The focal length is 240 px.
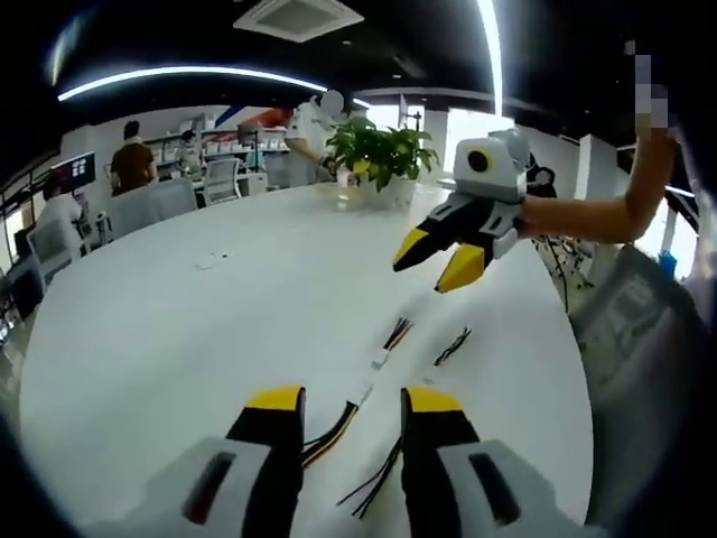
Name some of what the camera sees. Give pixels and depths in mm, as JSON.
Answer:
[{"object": "potted plant", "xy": [381, 151], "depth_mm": 674}, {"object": "white worktop", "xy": [168, 336], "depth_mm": 202}, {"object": "pale connector", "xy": [379, 359], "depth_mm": 203}]

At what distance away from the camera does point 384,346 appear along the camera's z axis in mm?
217

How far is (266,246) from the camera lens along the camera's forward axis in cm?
44.7

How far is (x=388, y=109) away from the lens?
4.823 meters

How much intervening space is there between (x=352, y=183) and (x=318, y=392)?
74.5 centimetres

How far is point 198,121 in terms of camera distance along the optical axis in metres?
3.665

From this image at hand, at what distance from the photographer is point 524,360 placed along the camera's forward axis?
0.663 ft

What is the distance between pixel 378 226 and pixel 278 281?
0.340 metres

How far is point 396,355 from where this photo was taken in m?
0.216

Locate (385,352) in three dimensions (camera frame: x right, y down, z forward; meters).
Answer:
(0.026, 0.067, 0.207)

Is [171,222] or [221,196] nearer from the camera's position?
[171,222]

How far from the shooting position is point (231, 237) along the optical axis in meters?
0.494

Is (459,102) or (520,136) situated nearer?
(520,136)

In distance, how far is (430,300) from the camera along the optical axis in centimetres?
30.2

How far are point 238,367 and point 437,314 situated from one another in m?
0.230

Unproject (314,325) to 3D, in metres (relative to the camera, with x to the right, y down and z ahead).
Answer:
(-0.047, 0.051, 0.248)

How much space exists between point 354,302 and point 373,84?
5935mm

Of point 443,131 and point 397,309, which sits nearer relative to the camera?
point 397,309
